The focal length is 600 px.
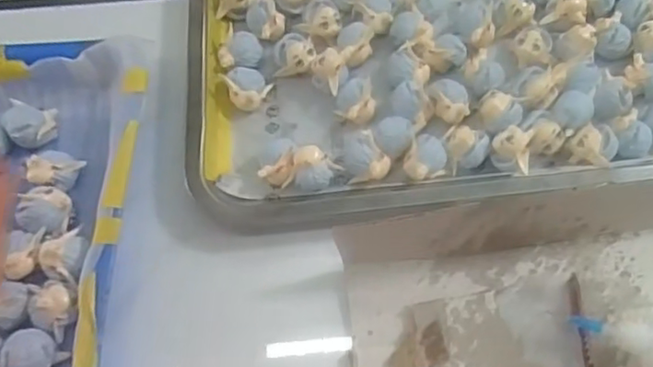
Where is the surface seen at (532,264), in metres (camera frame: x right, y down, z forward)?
(0.121, 0.047, 0.337)

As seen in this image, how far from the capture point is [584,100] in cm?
34.4

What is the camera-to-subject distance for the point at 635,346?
0.958 ft

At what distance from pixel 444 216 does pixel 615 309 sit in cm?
11.5

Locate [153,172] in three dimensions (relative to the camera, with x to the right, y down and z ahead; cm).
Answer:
(-10.6, -0.7, 40.3)

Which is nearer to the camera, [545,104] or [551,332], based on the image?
[551,332]

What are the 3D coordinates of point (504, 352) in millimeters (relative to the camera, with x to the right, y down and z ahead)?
(99, 94, 322)

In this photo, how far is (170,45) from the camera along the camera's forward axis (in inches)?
17.38

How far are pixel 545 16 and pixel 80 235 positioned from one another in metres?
0.317

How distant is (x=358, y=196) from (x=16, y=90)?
24.1cm

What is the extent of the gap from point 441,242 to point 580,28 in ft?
0.549

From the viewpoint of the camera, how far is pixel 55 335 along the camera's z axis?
0.358 metres

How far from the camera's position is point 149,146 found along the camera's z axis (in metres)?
0.409

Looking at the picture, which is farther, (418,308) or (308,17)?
(308,17)

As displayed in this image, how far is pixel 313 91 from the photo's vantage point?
398 mm

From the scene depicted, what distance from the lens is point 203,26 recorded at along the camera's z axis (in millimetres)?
417

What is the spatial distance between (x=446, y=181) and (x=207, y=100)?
0.528ft

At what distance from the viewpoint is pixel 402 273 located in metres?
0.345

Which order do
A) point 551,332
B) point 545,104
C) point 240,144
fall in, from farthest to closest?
1. point 240,144
2. point 545,104
3. point 551,332

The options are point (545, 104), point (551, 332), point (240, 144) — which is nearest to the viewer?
point (551, 332)

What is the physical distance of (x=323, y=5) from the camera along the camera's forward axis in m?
0.404

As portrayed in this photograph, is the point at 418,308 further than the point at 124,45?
No

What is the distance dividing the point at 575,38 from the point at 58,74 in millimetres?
335
